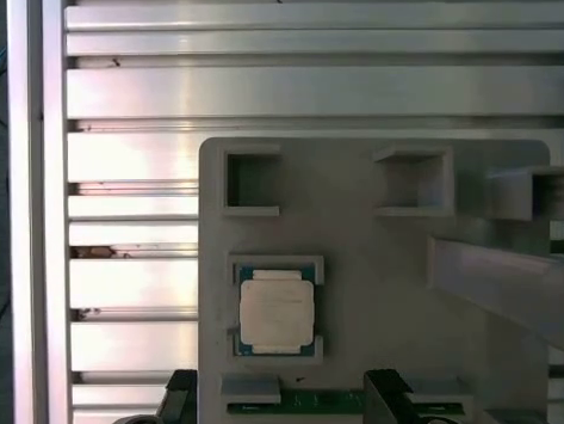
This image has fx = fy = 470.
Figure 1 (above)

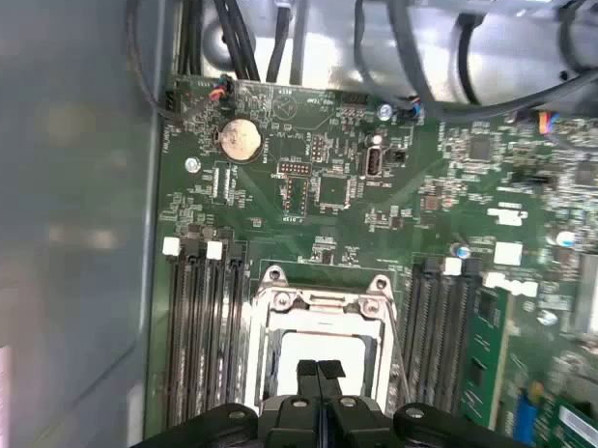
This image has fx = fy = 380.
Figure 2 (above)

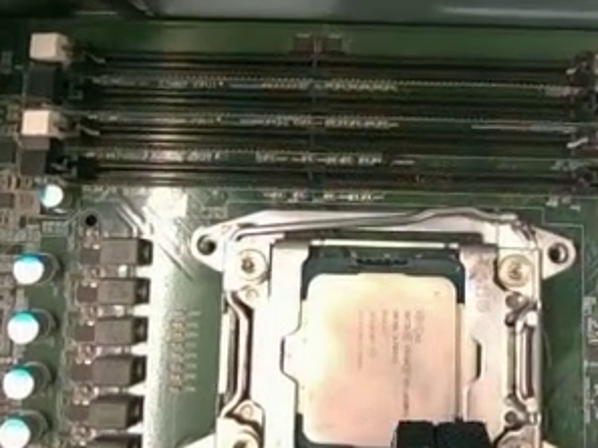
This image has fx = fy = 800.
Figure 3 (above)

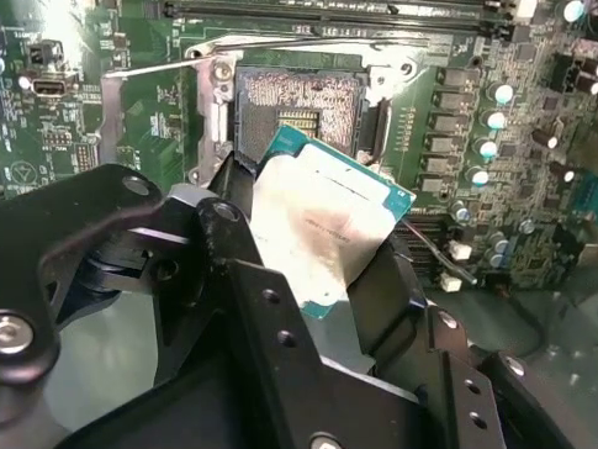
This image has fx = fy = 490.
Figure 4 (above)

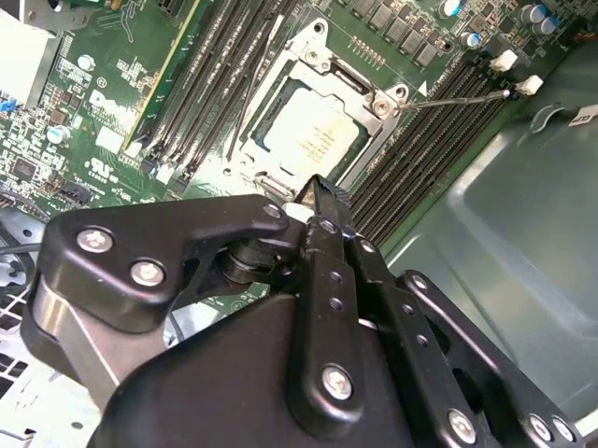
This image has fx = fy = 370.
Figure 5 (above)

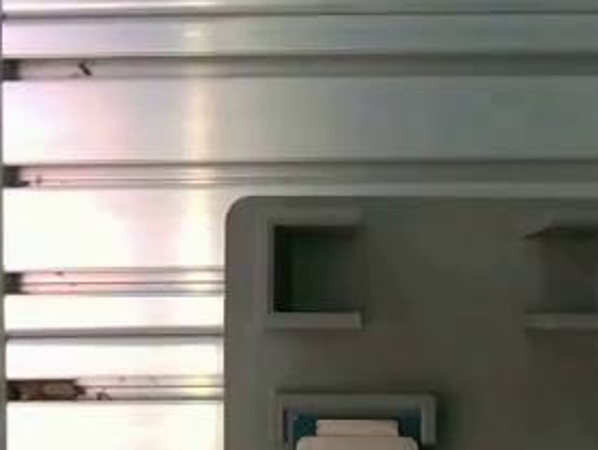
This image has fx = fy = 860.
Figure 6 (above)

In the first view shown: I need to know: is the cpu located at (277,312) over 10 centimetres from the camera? Yes
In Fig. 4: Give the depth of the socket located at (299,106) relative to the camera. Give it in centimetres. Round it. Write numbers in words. Twenty-three centimetres
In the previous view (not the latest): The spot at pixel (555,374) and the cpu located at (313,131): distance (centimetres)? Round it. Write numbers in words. Fifteen centimetres
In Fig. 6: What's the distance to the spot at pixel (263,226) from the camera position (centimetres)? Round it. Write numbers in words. Twenty-seven centimetres
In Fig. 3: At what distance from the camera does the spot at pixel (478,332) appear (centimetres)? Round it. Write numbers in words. Twenty-one centimetres
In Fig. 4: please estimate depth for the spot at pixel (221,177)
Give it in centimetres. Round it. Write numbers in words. Fifteen centimetres
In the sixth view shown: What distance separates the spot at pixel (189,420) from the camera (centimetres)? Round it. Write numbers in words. Thirty-one centimetres
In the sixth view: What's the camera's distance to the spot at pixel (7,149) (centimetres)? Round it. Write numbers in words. Thirty-two centimetres
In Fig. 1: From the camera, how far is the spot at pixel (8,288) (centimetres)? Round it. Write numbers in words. One hundred ten centimetres
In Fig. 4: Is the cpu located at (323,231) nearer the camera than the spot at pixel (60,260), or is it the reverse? The spot at pixel (60,260)
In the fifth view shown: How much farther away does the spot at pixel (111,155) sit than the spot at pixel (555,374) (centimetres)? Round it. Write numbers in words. Nine centimetres
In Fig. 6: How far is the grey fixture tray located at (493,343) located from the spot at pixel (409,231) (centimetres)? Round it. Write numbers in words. Five centimetres
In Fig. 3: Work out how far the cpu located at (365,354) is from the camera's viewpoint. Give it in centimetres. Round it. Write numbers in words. Twenty-one centimetres
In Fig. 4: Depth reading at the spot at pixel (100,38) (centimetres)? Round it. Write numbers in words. Twenty-one centimetres
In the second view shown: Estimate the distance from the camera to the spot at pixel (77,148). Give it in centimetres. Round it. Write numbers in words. Twelve centimetres
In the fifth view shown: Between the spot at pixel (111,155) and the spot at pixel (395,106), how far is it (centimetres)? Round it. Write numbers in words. Seventeen centimetres
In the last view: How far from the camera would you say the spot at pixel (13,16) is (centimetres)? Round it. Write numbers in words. Thirty-three centimetres
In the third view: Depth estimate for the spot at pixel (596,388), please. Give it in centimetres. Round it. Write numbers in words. Twenty-one centimetres
